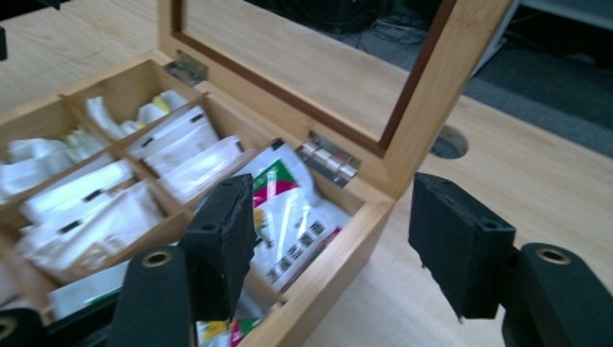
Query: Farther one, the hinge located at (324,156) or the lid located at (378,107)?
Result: the lid
